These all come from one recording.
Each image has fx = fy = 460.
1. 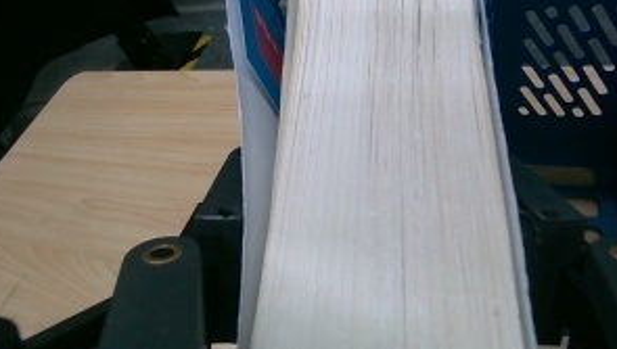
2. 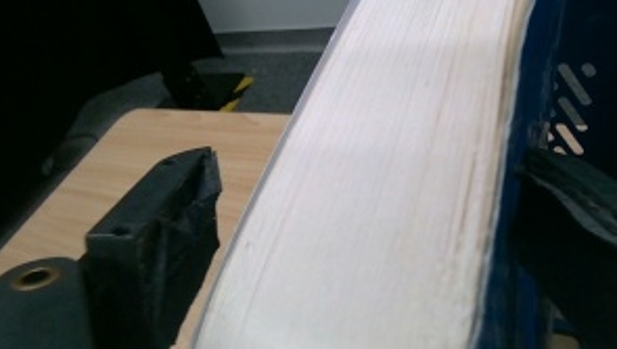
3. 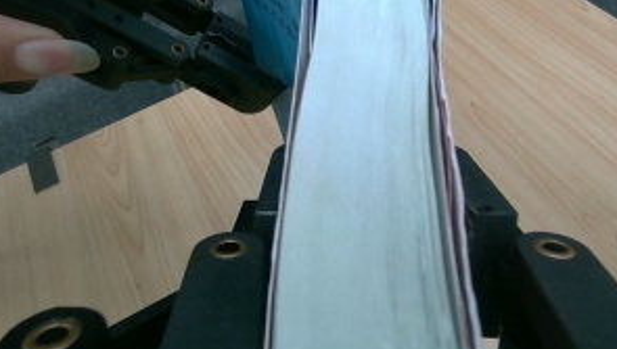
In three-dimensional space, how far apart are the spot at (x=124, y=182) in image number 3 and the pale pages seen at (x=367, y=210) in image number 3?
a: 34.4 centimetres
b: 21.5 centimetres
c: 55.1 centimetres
a
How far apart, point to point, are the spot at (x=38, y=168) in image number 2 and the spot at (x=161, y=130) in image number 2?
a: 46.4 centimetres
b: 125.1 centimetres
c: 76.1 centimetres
b
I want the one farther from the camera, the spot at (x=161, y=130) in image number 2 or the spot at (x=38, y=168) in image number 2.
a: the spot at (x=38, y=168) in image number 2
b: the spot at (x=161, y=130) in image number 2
a
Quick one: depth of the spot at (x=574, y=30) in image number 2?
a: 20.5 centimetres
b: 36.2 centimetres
a
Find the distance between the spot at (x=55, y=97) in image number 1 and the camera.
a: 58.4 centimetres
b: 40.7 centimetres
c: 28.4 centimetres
a
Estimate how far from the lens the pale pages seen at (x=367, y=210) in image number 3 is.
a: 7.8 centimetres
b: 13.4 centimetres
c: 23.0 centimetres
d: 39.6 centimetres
a
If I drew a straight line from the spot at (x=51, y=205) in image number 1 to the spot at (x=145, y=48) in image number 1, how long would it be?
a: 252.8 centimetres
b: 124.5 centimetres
b
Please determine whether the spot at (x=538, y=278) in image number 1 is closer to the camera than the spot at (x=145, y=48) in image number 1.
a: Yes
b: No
a
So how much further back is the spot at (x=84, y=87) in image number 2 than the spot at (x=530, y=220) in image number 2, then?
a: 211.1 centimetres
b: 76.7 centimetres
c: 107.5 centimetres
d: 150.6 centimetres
d
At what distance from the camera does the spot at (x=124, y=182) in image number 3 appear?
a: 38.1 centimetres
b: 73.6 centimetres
a
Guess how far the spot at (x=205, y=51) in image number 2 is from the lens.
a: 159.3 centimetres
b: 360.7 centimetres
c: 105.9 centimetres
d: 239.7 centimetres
a
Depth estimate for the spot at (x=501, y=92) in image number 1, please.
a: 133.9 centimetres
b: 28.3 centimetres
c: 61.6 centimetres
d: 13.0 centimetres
b
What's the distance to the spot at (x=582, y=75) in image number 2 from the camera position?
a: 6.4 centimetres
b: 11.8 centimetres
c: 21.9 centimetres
c
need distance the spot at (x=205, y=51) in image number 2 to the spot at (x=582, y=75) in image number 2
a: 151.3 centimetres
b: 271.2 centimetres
a
